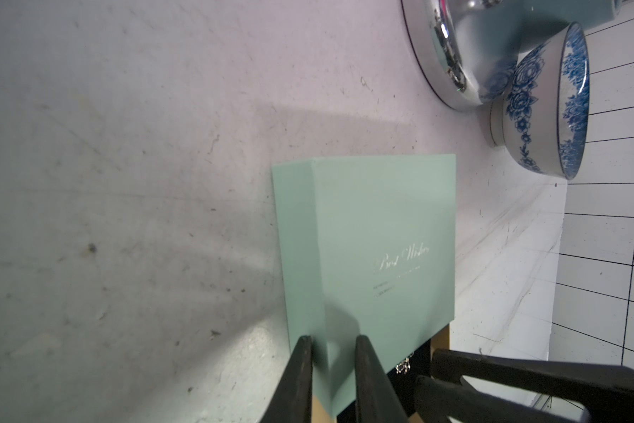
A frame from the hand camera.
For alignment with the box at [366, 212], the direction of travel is right.
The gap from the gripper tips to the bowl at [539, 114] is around 22.4 cm.
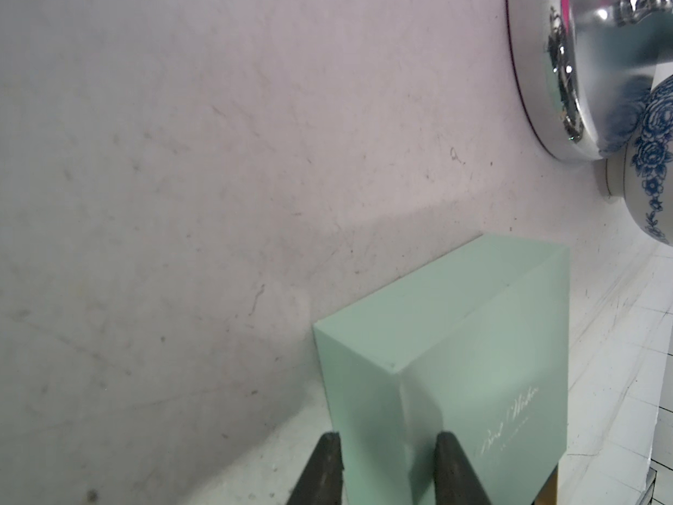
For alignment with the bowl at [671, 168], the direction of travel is right.
